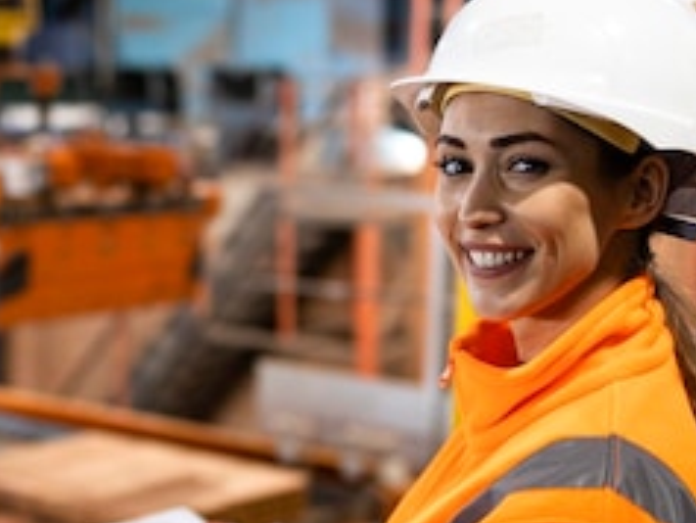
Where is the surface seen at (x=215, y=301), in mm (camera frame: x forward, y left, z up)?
(13663, 1109, -332)

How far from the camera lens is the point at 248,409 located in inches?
570

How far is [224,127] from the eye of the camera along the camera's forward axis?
1682 centimetres

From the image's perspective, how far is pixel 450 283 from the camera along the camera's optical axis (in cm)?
849

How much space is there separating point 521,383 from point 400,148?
14.5 meters

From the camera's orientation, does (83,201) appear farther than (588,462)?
Yes

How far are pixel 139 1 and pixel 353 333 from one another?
15.4 feet

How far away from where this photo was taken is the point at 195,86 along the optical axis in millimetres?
16957

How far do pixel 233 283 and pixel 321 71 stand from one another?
147 inches

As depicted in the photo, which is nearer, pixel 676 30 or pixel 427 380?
pixel 676 30

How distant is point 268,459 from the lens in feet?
27.2

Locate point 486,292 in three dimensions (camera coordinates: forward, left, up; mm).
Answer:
(2234, -184, -42)

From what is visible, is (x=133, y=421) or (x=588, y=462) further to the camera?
(x=133, y=421)

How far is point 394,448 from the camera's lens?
8.86 meters

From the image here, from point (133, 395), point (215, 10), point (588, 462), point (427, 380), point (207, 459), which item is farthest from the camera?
point (215, 10)

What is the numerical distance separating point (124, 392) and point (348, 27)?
19.6 feet

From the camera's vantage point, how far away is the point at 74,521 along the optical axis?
20.6 ft

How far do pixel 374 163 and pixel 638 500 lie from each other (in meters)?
11.5

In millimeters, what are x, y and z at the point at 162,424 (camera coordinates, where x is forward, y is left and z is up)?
(8692, 992, -876)

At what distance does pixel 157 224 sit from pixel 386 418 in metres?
1.82

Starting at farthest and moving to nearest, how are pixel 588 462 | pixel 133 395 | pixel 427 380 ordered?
pixel 133 395, pixel 427 380, pixel 588 462

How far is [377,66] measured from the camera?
58.1 ft

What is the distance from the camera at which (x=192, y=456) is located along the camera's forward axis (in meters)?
7.31
